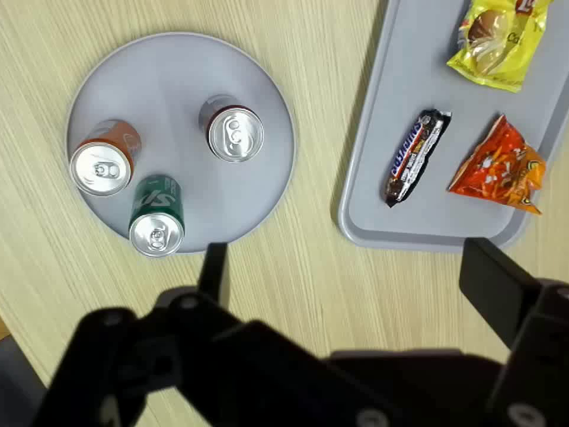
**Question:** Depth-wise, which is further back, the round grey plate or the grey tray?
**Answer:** The grey tray.

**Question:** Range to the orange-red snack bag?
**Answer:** 22.3 inches.

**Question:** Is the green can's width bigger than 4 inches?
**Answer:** No.

